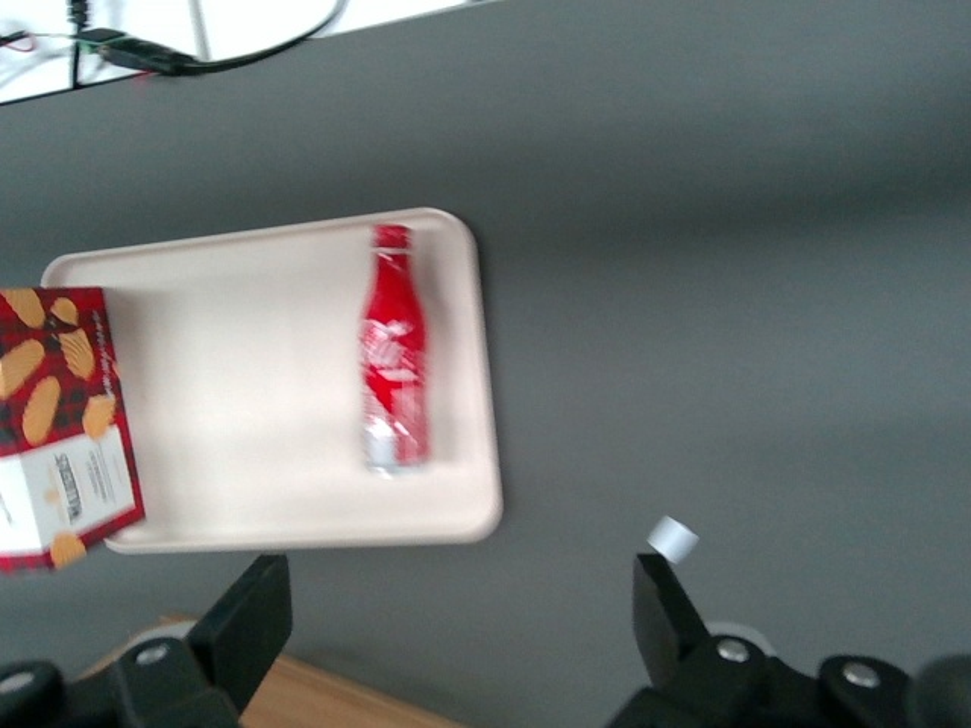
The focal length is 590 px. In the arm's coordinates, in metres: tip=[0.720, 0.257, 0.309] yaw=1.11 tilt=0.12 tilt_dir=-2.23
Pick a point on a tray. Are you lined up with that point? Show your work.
Tray: at (275, 426)
Going straight down, the gripper lands at: (531, 389)
Error right in the image ≈ -0.217 m
Error up in the image ≈ -0.031 m
Image right, in the arm's axes = (cos(yaw), sin(yaw)) = (cos(1.11), sin(1.11)) = (0.445, 0.896)
Image up, in the arm's axes = (-sin(yaw), cos(yaw)) = (-0.896, 0.445)
Move = error right × image right + error up × image up = -0.217 × (0.445, 0.896) + (-0.031) × (-0.896, 0.445) = (-0.069, -0.208) m
New position = tip + move = (0.720, 0.257) + (-0.069, -0.208) = (0.651, 0.049) m
Length of the move = √((-0.069)² + (-0.208)²) = 0.219 m
Lined up (within 0.02 m)? 0.219 ≥ 0.02, so no
